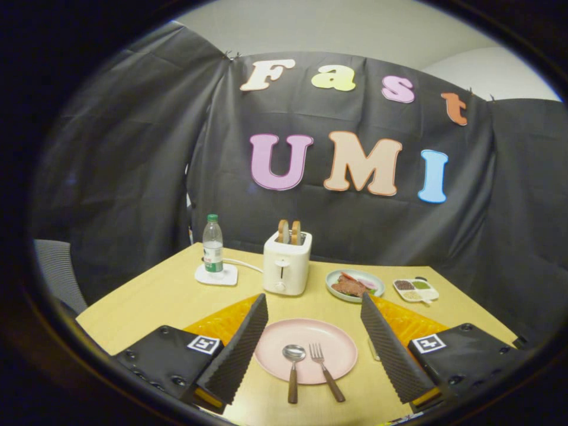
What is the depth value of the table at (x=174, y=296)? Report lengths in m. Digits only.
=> 0.440
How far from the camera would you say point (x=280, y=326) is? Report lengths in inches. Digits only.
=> 14.1
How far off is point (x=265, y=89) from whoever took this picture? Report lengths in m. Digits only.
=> 0.829
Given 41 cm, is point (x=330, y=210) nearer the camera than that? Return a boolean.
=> False
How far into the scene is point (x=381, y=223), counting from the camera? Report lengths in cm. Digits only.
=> 83.6
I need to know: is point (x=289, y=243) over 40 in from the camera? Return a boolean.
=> False
